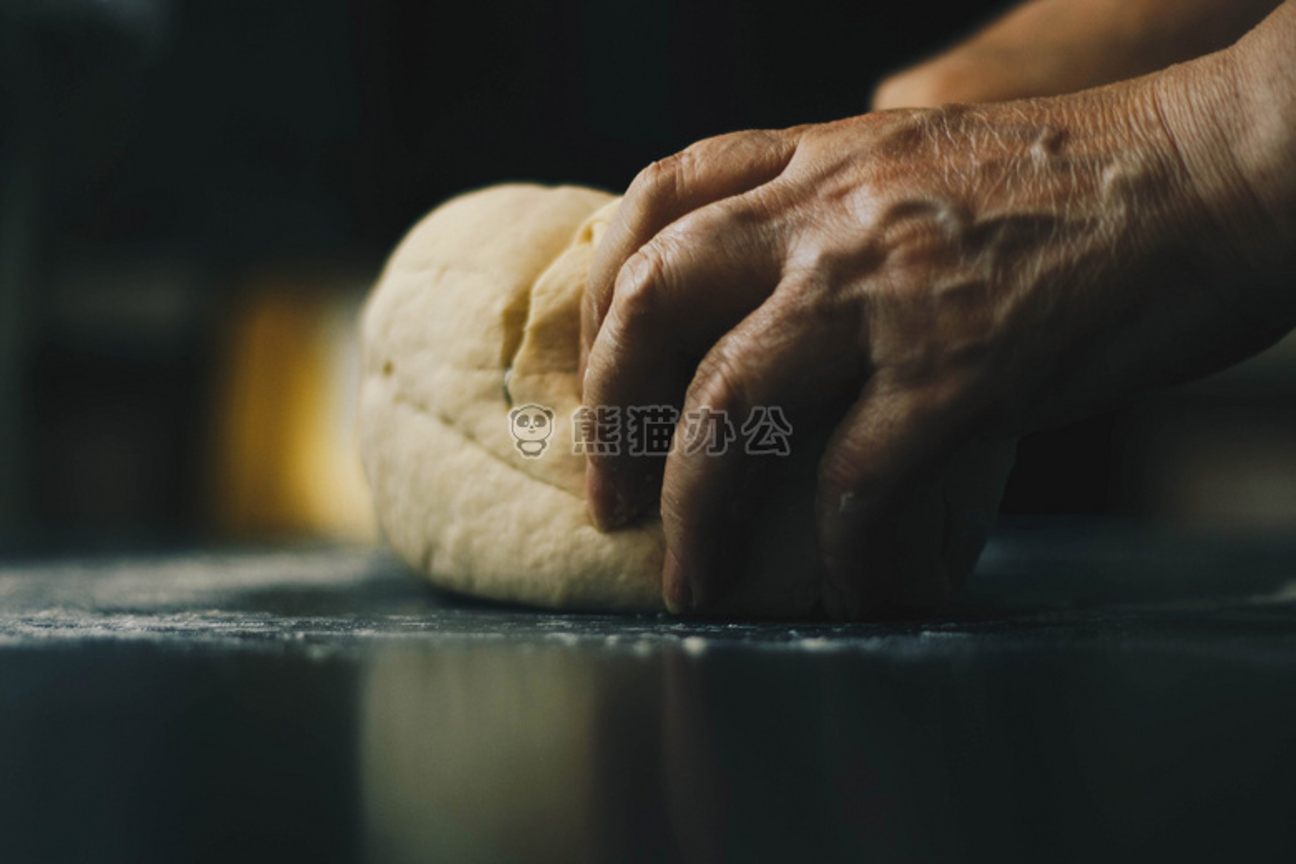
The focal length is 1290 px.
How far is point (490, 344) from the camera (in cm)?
36.4
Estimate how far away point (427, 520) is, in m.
0.377
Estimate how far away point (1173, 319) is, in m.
0.293
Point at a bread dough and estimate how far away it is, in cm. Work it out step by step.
Pixel: (534, 499)
Edges: (364, 329), (952, 569)
Size in pixels = sqrt((952 - 364)**2 + (569 - 329)**2) = 635 px
True size ~ 18.0 cm
Depth = focal length * true size / size in pixels = 1290 * 18.0 / 635 = 36.6 cm
